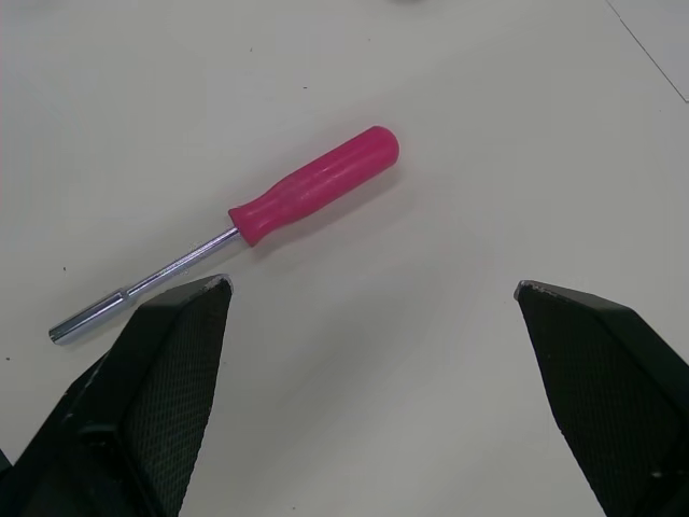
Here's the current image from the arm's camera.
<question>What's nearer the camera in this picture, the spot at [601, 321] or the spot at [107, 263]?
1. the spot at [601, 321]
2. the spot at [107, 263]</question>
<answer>1.</answer>
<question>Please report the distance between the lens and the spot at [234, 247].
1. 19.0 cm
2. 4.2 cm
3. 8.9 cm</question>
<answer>1.</answer>
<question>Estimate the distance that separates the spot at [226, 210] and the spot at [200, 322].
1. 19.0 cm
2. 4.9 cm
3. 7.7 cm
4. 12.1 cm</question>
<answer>4.</answer>
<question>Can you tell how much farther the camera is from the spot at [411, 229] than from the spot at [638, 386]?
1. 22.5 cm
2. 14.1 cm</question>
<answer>2.</answer>
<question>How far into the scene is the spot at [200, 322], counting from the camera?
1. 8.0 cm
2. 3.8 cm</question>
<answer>1.</answer>
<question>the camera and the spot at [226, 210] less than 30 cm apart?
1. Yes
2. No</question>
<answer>1.</answer>
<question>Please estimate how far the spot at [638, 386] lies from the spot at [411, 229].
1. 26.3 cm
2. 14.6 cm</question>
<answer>2.</answer>
